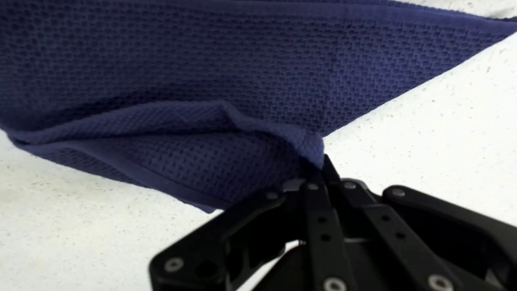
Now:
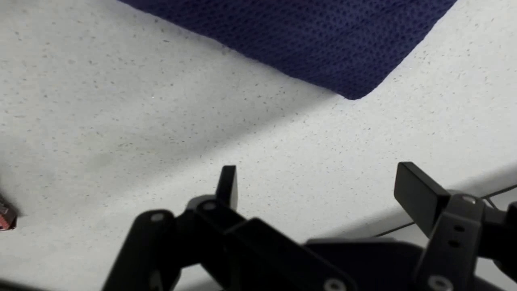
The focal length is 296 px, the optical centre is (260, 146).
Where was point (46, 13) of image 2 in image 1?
out of view
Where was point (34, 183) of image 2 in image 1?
out of view
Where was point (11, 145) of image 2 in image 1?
out of view
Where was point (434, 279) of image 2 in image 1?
on the gripper
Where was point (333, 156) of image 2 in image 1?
hidden
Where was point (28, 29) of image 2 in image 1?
out of view
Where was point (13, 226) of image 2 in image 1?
out of view
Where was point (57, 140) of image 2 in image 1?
out of view
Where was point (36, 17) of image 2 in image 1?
out of view
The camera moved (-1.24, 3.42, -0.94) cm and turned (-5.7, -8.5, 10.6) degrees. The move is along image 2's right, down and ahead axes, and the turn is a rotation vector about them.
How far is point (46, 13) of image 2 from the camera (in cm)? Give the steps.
In image 1: out of view, so can't triangulate
Depth by eye ≈ 18.7 cm
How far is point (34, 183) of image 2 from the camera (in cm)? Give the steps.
In image 1: out of view, so can't triangulate
Depth by eye ≈ 29.2 cm
